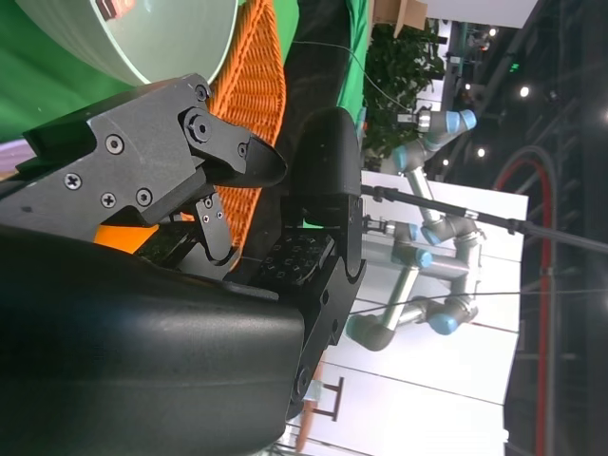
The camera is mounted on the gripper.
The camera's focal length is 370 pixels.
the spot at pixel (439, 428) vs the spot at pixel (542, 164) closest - The spot at pixel (439, 428)
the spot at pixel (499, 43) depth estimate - 4.90 m
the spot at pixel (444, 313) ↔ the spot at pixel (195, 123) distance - 1.62 m
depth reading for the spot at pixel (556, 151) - 3.83 m
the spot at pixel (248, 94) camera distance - 0.53 m
